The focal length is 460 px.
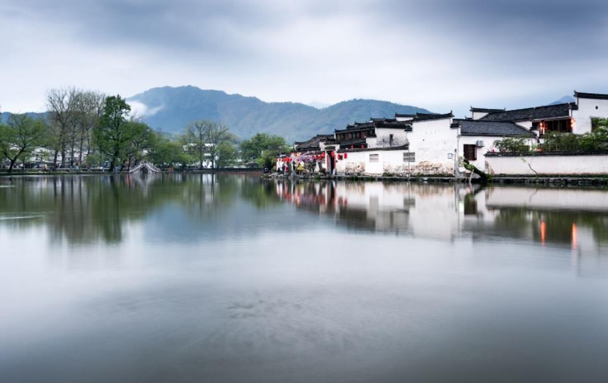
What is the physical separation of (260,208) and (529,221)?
35.2 feet

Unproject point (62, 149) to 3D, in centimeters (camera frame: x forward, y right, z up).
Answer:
(7469, -3923, 677)

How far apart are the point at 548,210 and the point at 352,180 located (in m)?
31.8

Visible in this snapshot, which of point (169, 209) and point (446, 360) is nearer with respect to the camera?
point (446, 360)

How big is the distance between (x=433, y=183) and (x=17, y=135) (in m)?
59.0

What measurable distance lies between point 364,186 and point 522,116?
21.3 meters

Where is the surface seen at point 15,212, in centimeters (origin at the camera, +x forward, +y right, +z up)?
(1794, -1126, -83)

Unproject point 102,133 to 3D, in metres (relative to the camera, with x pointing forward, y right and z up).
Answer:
(74.38, -32.65, 9.31)

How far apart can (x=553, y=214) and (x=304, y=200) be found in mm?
12039

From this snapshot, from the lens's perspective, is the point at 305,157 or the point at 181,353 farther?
the point at 305,157

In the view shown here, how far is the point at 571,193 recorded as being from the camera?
25297 mm

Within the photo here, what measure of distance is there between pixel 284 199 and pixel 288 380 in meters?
20.9

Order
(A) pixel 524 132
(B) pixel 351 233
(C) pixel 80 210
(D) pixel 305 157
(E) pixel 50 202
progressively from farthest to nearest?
(D) pixel 305 157 → (A) pixel 524 132 → (E) pixel 50 202 → (C) pixel 80 210 → (B) pixel 351 233

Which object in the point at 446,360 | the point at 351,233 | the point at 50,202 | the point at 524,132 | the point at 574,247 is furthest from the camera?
the point at 524,132

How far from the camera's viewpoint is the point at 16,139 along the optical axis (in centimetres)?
6581

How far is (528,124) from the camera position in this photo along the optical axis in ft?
146

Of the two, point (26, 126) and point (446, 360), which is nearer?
point (446, 360)

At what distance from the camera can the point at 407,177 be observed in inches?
1736

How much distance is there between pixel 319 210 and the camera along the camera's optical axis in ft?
61.5

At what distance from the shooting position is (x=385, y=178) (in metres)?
46.2

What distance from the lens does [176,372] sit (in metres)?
4.41

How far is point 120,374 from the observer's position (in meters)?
4.39

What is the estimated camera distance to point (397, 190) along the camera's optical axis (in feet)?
101
